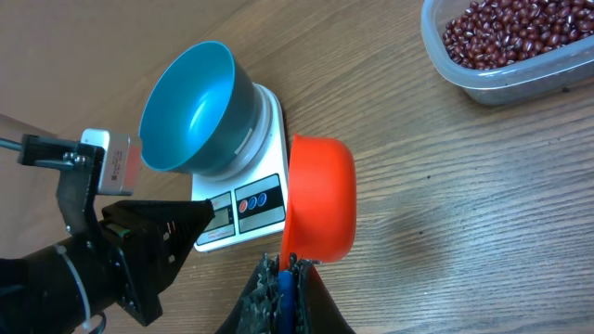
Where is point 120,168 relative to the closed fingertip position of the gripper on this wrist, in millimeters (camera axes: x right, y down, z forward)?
(-115, -33, 104)

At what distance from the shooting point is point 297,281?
7.9 centimetres

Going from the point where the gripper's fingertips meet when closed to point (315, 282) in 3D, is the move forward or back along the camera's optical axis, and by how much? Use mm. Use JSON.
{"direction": "back", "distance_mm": 19}

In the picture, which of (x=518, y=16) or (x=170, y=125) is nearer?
(x=518, y=16)

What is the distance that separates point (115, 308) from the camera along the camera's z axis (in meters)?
0.47

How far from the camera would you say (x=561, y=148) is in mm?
229

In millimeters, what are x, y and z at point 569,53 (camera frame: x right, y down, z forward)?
(170, -69, 185)

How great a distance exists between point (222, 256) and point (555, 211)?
1.100ft

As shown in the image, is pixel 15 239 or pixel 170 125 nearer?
pixel 170 125

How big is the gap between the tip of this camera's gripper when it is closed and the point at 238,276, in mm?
288

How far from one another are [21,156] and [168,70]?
0.802ft

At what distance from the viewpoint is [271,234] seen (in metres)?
0.35

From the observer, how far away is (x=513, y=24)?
23.5cm

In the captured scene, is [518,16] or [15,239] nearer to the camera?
[518,16]

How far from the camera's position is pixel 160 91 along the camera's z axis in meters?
0.41

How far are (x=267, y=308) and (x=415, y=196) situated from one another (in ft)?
0.80

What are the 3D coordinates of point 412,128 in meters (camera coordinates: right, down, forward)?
(0.118, -0.037, 0.300)

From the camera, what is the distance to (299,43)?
0.44 meters

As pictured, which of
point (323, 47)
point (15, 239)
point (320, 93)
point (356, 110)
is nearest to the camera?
point (356, 110)

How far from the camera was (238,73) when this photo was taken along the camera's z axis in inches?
12.72

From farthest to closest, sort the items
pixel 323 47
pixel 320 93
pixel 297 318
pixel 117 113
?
pixel 117 113 → pixel 323 47 → pixel 320 93 → pixel 297 318

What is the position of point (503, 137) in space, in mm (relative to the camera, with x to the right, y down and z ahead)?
(177, -23, 253)

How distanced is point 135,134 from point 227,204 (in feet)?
1.21

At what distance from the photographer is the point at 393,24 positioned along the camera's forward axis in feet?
1.17

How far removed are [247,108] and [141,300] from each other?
0.21 m

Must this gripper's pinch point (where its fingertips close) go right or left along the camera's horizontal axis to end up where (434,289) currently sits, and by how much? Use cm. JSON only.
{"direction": "right", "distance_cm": 11.4}

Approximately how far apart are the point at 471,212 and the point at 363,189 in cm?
9.7
